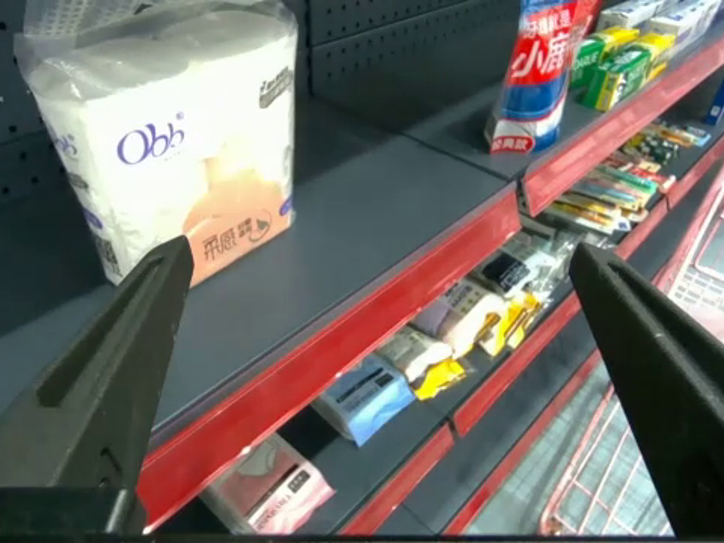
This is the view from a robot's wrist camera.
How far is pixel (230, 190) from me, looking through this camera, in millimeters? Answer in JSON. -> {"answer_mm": 350}
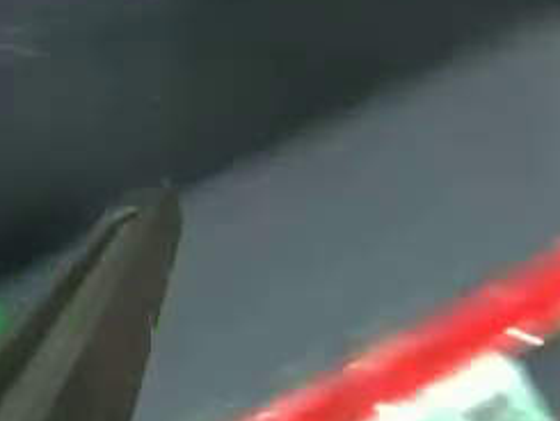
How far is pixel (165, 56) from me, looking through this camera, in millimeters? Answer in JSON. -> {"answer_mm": 553}
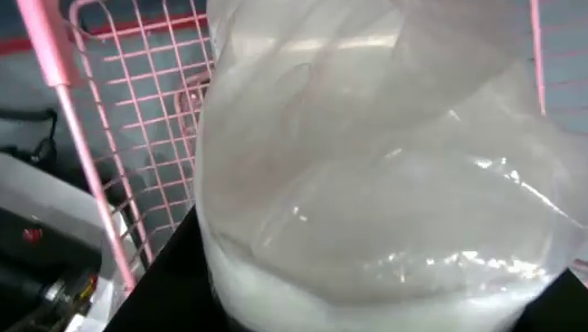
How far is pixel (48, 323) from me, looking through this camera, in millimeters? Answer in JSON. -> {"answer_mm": 817}
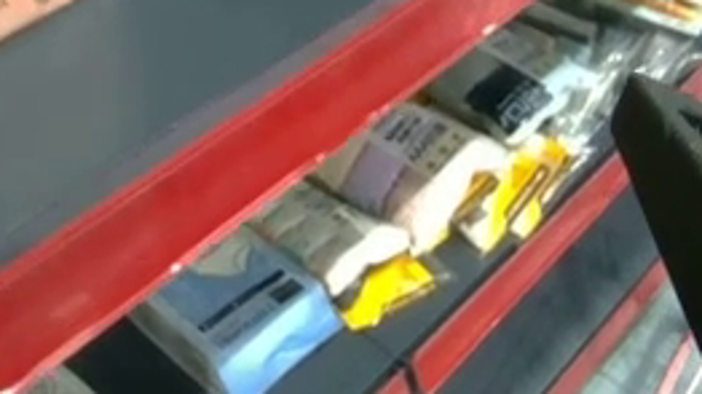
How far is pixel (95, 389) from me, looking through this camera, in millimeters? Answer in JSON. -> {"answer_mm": 720}
